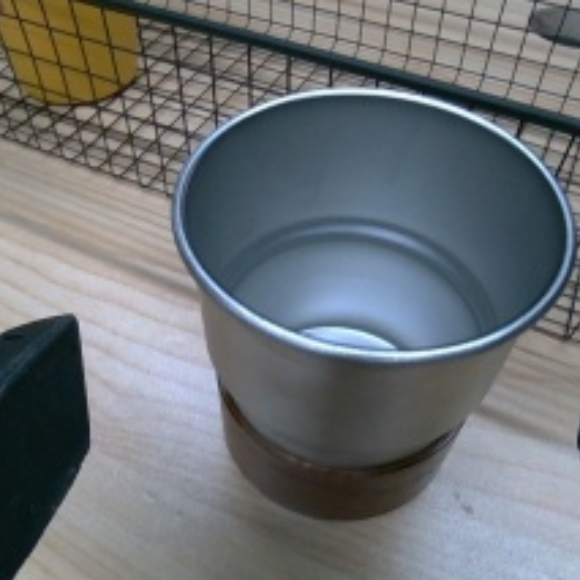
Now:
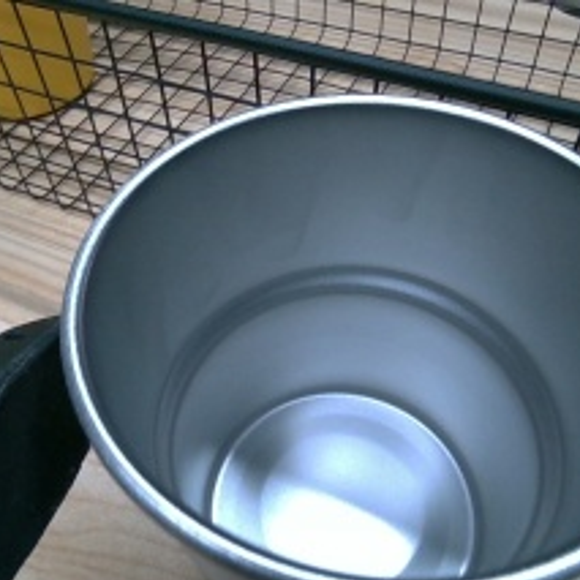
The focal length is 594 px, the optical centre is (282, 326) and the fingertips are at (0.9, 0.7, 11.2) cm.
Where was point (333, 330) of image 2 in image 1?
[334, 271]
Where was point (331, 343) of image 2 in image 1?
[332, 281]
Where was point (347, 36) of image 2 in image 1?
[356, 48]
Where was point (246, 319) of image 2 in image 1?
[271, 256]
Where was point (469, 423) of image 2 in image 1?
[433, 339]
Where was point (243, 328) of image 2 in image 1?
[268, 262]
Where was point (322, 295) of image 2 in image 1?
[328, 241]
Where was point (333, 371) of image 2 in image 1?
[331, 306]
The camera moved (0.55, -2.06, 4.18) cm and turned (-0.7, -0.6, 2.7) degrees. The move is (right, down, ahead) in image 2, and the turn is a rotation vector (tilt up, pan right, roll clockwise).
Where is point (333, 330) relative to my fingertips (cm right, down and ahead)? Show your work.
Same point in image 1: (334, 271)
Lens distortion: small
Corrected for the turn = (334, 271) rotated by (0.7, 0.6, -2.7) degrees = (338, 261)
Shift in y = 261 - 330 = -69 px
Pixels from centre = 261 - 326 = -65 px
Depth = (focal length * move down - pixels from centre * move ahead) / shift = (594 * (-2.06) - (-65) * 4.18) / (-69) = (-1223.64 - (-271.7)) / (-69) = -951.94 / (-69) = 13.8 cm
Right of the camera = (x - centre x) * depth / focal length = (333 - 282) * 13.8 / 594 = 1.2 cm
Down from the camera = (y - centre y) * depth / focal length = (330 - 326) * 13.8 / 594 = 0.1 cm
Offset = (right, down, depth) - fingertips = (1.2, 0.1, 13.8) - (0.9, 0.7, 11.2) = (0.3, -0.6, 2.6) cm
Between the fingers? no
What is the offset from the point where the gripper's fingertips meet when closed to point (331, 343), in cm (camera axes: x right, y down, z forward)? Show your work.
Same point in image 1: (332, 281)
Lens distortion: small
Corrected for the turn = (332, 281) rotated by (0.7, 0.6, -2.7) degrees = (336, 271)
Shift in y = 271 - 343 = -72 px
Pixels from centre = 271 - 326 = -55 px
Depth = (focal length * move down - pixels from centre * move ahead) / shift = (594 * (-2.06) - (-55) * 4.18) / (-72) = (-1223.64 - (-229.9)) / (-72) = -993.74 / (-72) = 13.8 cm
Right of the camera = (x - centre x) * depth / focal length = (331 - 282) * 13.8 / 594 = 1.1 cm
Down from the camera = (y - centre y) * depth / focal length = (343 - 326) * 13.8 / 594 = 0.4 cm
Offset = (right, down, depth) - fingertips = (1.1, 0.4, 13.8) - (0.9, 0.7, 11.2) = (0.2, -0.3, 2.6) cm
Between the fingers? no
